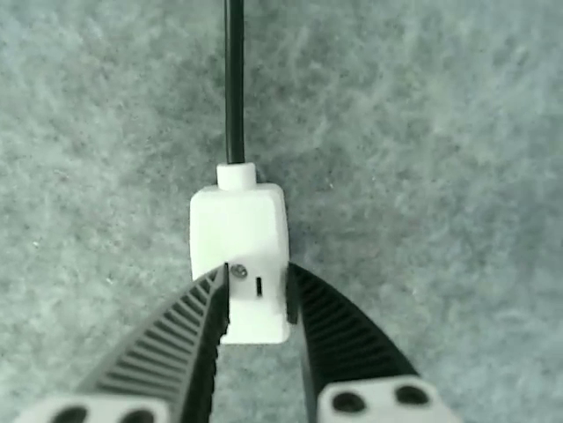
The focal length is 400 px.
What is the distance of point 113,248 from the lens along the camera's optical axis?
0.126m

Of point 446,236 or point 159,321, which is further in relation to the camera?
point 446,236

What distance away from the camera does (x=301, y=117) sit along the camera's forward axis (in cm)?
11.5

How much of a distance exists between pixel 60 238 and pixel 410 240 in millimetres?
110

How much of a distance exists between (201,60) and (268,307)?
0.073 m

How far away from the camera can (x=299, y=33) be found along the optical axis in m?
0.108

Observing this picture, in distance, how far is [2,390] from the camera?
14.1 cm

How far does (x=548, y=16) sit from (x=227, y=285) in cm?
11.6

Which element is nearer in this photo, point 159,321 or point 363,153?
point 159,321

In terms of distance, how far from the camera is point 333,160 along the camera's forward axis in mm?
119

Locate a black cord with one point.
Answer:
[233, 79]

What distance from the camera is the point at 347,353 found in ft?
0.288

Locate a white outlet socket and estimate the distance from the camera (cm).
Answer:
[239, 239], 11.4 cm

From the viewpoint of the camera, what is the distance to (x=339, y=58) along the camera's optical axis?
0.110 m

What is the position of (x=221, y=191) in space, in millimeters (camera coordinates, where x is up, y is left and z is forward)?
(6, 17, 114)

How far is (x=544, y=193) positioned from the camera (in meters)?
0.122

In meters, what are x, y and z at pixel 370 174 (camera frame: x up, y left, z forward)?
(0.011, -0.027, 0.120)

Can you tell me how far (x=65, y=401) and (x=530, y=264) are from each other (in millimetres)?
133

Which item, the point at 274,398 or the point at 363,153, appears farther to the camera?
the point at 274,398
